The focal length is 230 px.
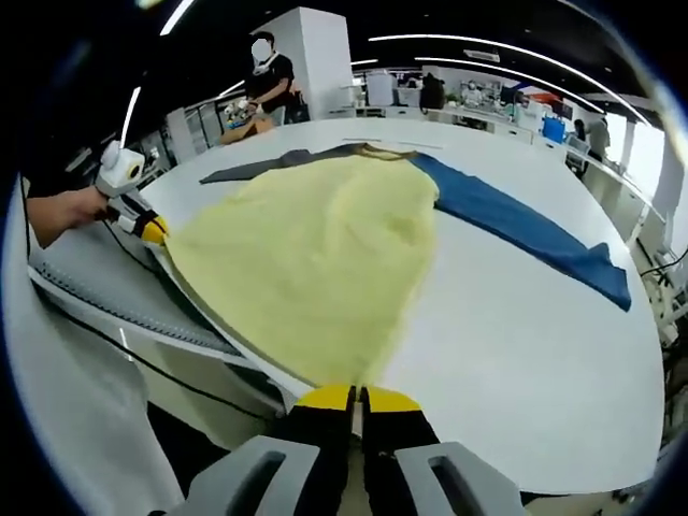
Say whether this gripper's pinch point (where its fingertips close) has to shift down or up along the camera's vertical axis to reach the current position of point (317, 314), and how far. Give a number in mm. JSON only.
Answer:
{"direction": "up", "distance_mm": 30}

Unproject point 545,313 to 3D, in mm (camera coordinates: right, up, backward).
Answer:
(156, -28, -134)

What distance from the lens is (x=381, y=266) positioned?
182 millimetres

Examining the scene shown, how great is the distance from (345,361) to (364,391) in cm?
2.8

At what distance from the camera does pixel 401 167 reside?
1.133 feet

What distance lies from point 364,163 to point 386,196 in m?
0.140

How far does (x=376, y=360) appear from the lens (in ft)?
0.414

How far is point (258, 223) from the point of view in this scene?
10.12 inches

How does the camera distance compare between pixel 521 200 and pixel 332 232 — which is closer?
pixel 332 232

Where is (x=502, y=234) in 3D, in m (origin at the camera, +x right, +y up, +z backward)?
(0.162, 0.047, -0.205)

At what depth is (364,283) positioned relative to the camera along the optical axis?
17.1 cm

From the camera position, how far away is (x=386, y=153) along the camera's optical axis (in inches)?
15.90

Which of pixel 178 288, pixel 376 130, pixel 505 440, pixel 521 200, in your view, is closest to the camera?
pixel 505 440

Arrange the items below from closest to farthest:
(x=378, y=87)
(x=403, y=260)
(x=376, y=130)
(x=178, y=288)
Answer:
(x=403, y=260) < (x=178, y=288) < (x=376, y=130) < (x=378, y=87)

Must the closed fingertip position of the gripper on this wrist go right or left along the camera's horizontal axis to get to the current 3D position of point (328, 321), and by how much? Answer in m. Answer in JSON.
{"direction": "left", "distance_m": 0.028}

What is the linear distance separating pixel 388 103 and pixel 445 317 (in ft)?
8.747

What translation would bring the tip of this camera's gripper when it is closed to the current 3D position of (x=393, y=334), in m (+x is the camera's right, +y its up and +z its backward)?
(0.015, 0.020, -0.011)

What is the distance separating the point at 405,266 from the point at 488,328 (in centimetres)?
8.1

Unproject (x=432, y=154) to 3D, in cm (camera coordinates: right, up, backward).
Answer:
(17.4, 27.0, -42.1)

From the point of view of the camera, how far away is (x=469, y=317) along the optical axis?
5.66 inches

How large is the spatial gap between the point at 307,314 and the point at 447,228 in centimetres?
16.4

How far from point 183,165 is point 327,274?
1.612m

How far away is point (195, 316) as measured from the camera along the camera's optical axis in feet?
0.591

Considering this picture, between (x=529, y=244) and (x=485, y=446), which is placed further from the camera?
(x=529, y=244)

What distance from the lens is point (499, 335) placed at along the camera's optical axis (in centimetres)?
13.0

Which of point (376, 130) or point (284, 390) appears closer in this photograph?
point (284, 390)

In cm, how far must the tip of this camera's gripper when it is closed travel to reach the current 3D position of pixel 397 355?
1.8
